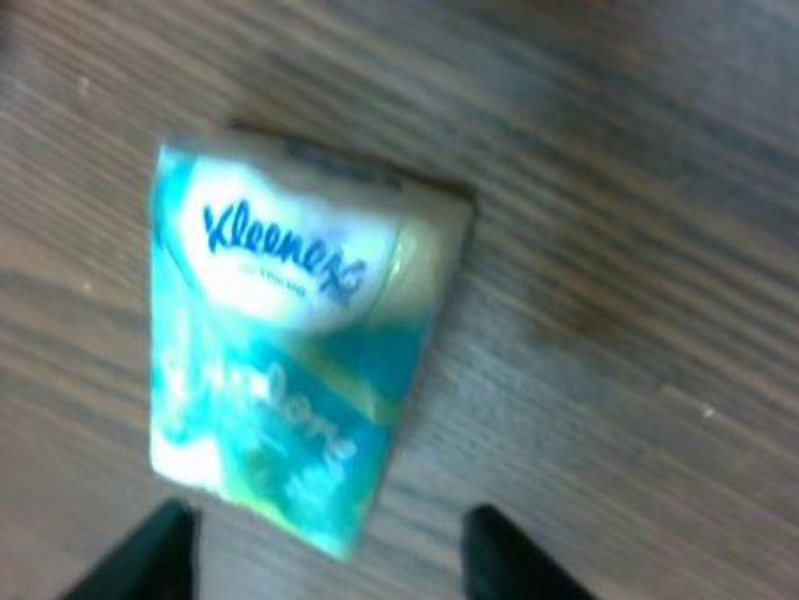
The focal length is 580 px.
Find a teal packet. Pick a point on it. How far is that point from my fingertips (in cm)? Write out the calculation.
Where the fingertips would meet: at (344, 531), depth: about 9.5 cm
Teal packet: at (309, 241), depth: about 9.2 cm
Ahead = object depth - fingertip depth = 9.2 - 9.5 = -0.3 cm
Right of the fingertips: about -0.6 cm
Down from the fingertips: about -4.7 cm
Distance = sqrt(ahead^2 + right^2 + down^2) = sqrt((-0.3)^2 + (-0.6)^2 + (-4.7)^2) = 4.7 cm
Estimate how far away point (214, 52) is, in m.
0.11
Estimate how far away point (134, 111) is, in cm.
12.2
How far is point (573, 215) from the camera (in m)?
0.10
